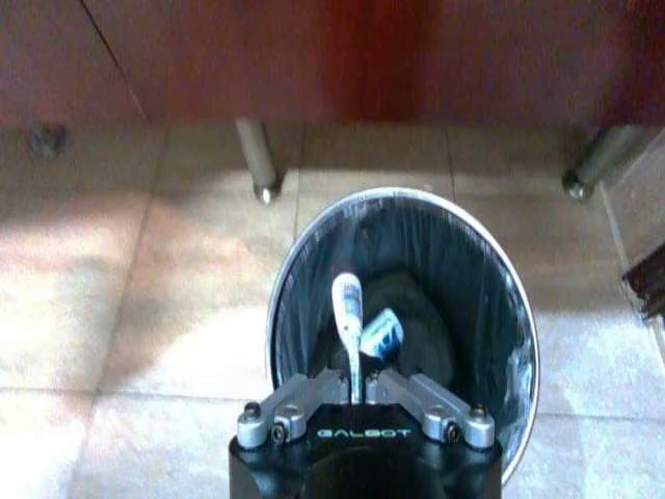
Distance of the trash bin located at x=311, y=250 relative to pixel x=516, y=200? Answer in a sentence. Measured in 3D, the distance from pixel x=516, y=200 to the trash bin located at x=311, y=250 is 49.8 centimetres.
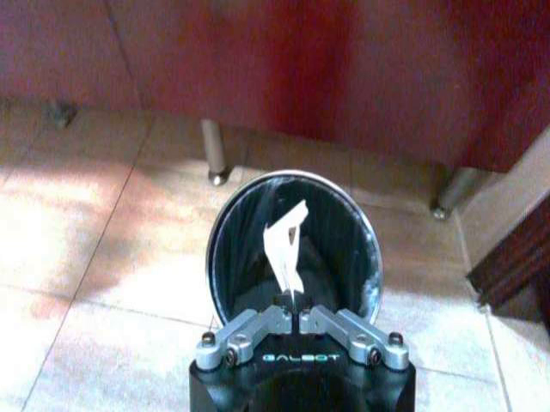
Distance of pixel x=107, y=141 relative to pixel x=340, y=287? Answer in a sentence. Measured in 3D, the distance from pixel x=340, y=287 to pixel x=107, y=141 is 73.8 centimetres.
